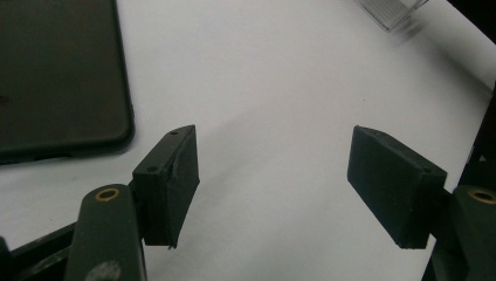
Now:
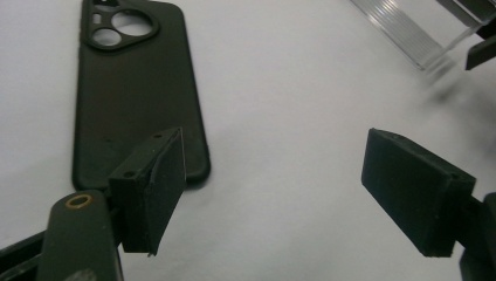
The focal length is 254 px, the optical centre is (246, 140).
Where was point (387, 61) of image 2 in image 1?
[351, 21]
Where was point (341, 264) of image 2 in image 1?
[290, 232]
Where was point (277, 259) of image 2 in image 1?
[215, 230]
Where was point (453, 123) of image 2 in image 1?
[418, 85]
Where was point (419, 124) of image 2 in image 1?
[383, 86]
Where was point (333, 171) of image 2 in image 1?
[286, 134]
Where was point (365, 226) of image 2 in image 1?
[320, 191]
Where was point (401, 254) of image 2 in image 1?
[359, 219]
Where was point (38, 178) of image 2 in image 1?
out of view
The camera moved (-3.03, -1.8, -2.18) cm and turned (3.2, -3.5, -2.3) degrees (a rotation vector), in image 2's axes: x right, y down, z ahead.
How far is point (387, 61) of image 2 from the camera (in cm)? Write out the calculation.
In image 1: (351, 21)
Lens distortion: small
Without the rotation = (351, 21) rotated by (-3.2, 3.5, 2.3) degrees = (371, 39)
Parallax in y = 39 − 61 = -22 px
Pixels from centre = 39 − 140 = -101 px
Depth = (focal length × move down − pixels from centre × move ahead) / parallax = (254 × (-1.8) − (-101) × (-2.18)) / (-22) = (-457.2 − 220.18) / (-22) = -677.38 / (-22) = 30.8 cm
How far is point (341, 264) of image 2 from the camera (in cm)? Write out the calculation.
In image 1: (290, 232)
Lens distortion: small
Without the rotation = (290, 232) rotated by (-3.2, 3.5, 2.3) degrees = (303, 252)
Parallax in x = 303 − 341 = -38 px
Pixels from centre = 303 − 246 = 57 px
Depth = (focal length × move right − pixels from centre × move ahead) / parallax = (254 × (-3.03) − 57 × (-2.18)) / (-38) = (-769.62 − (-124.26)) / (-38) = -645.36 / (-38) = 17.0 cm
